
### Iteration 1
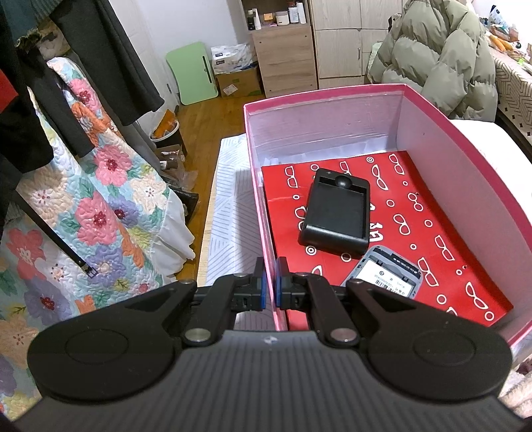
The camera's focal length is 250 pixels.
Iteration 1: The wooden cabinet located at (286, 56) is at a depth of 1670 mm.
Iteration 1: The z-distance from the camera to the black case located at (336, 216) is 220 mm.

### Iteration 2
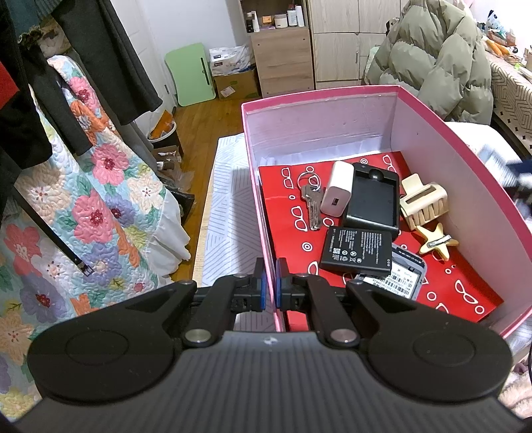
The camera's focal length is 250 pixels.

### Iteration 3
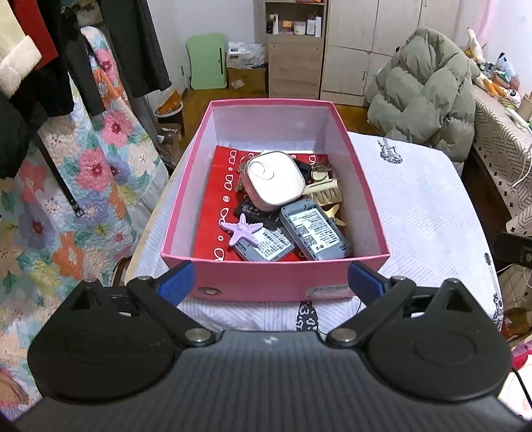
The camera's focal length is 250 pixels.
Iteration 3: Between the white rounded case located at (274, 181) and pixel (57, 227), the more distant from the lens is pixel (57, 227).
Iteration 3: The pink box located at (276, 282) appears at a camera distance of 221 mm.
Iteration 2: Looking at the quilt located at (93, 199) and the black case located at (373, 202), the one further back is the quilt.
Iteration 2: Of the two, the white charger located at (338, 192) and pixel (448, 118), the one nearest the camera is the white charger located at (338, 192).
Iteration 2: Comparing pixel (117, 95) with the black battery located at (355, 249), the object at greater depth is pixel (117, 95).
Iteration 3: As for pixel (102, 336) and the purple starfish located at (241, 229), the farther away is the purple starfish located at (241, 229).
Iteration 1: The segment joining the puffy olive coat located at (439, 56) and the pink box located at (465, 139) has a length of 856 mm.
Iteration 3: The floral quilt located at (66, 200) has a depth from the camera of 623 mm.
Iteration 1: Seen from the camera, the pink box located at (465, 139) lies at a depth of 169 mm.
